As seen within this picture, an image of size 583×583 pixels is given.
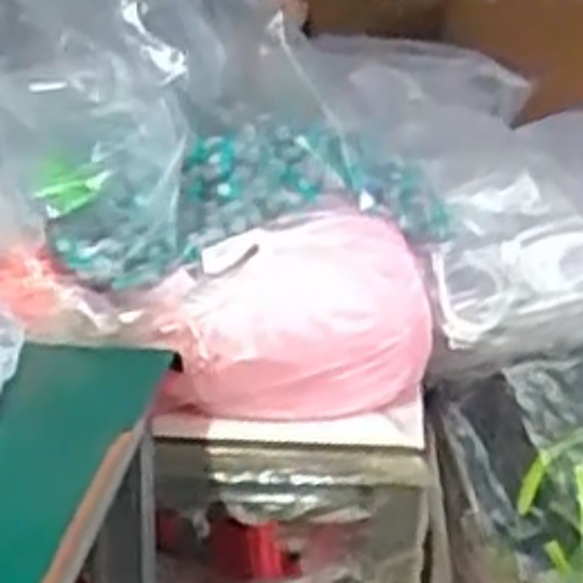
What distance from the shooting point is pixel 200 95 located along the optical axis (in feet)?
3.496

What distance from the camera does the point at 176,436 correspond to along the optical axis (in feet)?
3.140

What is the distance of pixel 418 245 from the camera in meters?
1.063

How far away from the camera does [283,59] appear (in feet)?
3.629

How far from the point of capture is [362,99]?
118.4cm

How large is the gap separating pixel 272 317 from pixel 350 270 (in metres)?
0.073

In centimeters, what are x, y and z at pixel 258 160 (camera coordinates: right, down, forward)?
(-2.5, -10.1, 104.5)

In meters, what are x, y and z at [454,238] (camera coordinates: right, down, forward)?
(0.132, -0.043, 1.099)

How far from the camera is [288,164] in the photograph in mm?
1037

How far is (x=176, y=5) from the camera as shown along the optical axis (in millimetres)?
1020

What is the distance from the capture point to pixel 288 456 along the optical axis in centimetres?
95.7

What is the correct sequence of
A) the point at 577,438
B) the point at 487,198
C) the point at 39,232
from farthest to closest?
the point at 487,198 → the point at 577,438 → the point at 39,232

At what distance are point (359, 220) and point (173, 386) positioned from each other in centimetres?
19.3

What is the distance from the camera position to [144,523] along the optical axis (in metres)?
0.980

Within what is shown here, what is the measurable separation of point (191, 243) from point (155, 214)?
3.4 centimetres

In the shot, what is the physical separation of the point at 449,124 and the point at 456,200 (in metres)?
0.158

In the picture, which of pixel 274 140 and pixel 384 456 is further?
pixel 274 140

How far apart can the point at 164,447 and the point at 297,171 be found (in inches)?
9.24

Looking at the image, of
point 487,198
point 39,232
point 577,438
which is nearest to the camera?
point 39,232

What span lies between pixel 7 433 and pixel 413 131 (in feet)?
1.791

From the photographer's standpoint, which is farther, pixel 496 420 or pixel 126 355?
pixel 496 420

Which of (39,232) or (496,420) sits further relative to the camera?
(496,420)

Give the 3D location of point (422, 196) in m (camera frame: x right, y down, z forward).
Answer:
(0.106, -0.077, 1.091)
